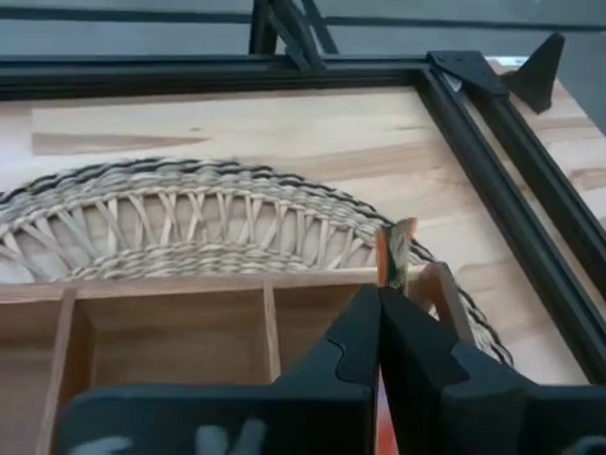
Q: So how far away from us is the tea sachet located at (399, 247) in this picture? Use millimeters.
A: Roughly 124 millimeters from the viewpoint.
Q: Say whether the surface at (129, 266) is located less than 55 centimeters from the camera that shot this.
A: Yes.
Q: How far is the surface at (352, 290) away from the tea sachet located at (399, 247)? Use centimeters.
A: Estimated: 7.3 centimeters.
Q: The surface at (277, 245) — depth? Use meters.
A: 0.255 meters.
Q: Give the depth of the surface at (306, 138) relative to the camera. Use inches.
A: It's about 12.3 inches away.
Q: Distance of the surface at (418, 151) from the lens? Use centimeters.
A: Maybe 32.6 centimeters.
